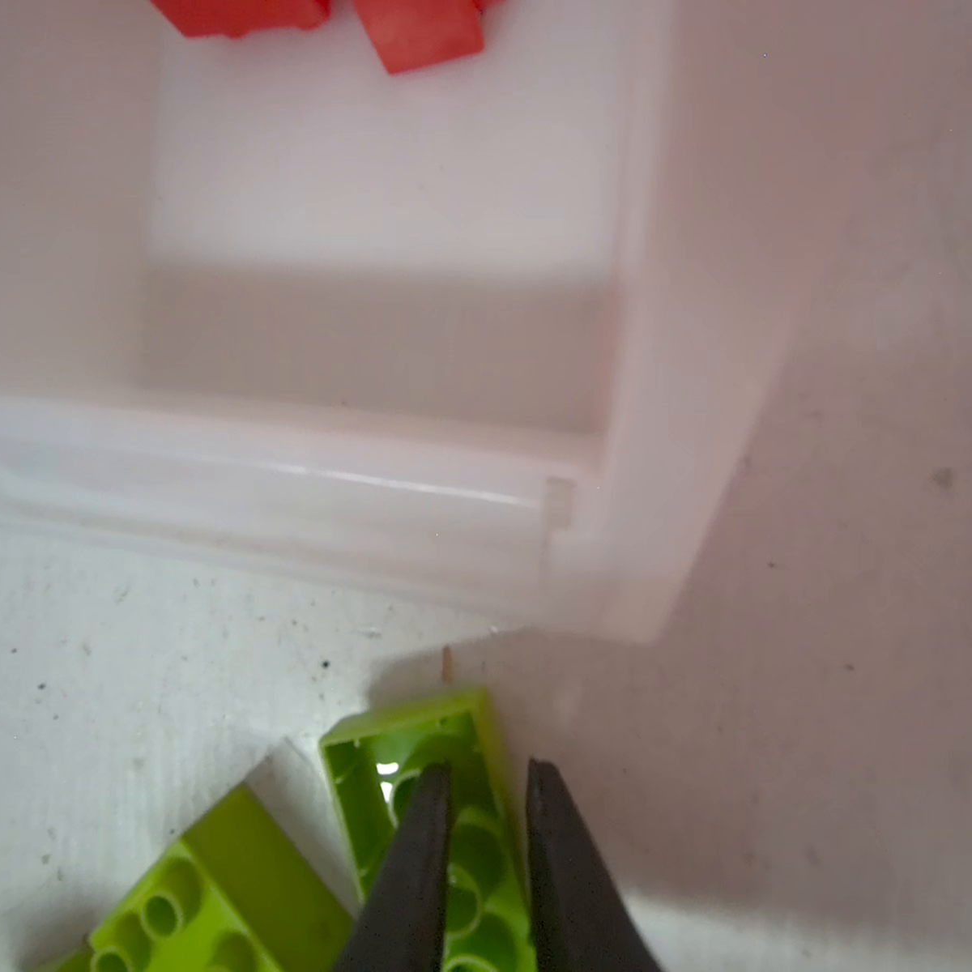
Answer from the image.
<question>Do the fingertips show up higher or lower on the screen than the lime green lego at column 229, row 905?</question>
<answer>higher</answer>
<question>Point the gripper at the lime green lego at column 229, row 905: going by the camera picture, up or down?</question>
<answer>down</answer>
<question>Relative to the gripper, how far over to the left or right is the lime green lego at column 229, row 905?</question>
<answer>4.5 centimeters to the left</answer>
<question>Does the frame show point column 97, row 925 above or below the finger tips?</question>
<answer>below</answer>
